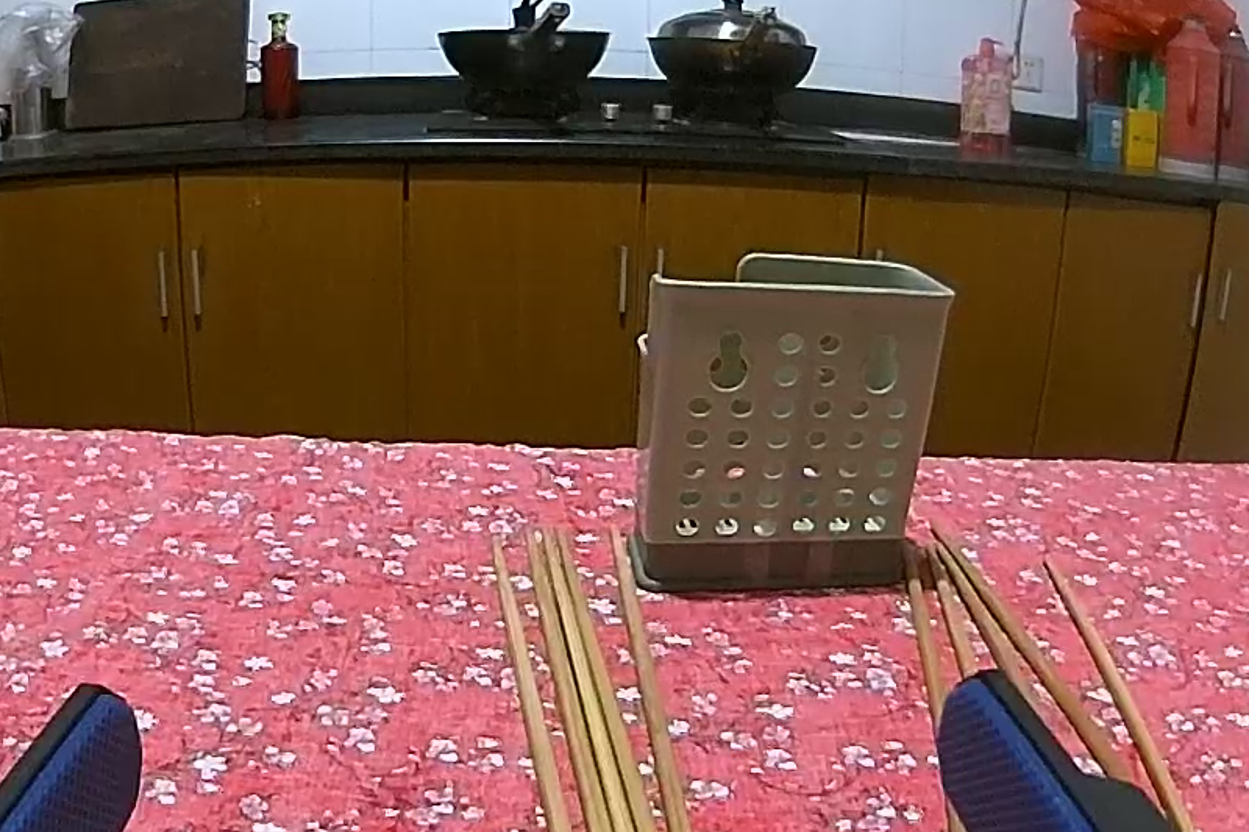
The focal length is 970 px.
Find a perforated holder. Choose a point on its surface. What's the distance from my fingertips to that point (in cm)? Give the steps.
Where the fingertips would meet: pixel (539, 661), depth ≈ 13.1 cm
Perforated holder: pixel (790, 378), depth ≈ 39.8 cm
Forward = object depth − fingertip depth = 39.8 − 13.1 = 26.7 cm
Right of the fingertips ≈ 10.5 cm
Down from the fingertips ≈ -4.8 cm
Distance = √(forward² + right² + down²) = √(26.7² + 10.5² + (-4.8)²) = 29.1 cm
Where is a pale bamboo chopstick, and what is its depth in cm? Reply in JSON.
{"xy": [539, 737], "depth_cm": 31.7}
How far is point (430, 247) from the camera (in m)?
1.50
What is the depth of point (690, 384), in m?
0.40
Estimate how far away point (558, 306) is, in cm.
154.7
